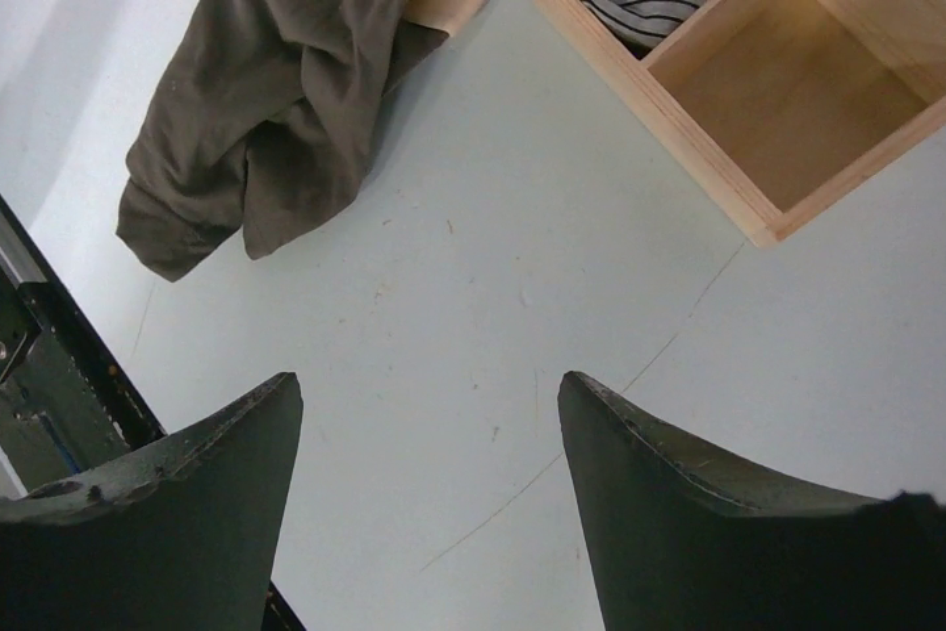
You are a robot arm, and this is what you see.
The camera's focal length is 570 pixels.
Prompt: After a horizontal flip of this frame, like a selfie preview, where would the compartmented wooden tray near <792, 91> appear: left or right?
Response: left

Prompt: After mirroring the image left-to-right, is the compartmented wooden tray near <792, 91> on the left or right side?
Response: left

